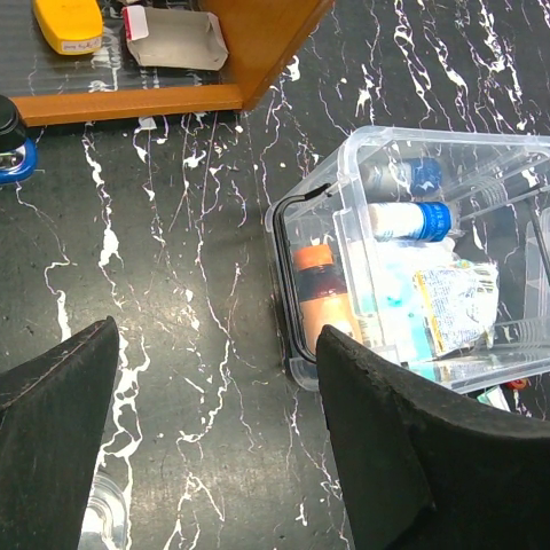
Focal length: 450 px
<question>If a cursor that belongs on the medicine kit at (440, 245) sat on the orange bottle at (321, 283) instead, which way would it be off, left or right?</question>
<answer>left</answer>
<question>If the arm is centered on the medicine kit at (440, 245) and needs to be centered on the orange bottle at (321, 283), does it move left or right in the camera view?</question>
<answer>left</answer>
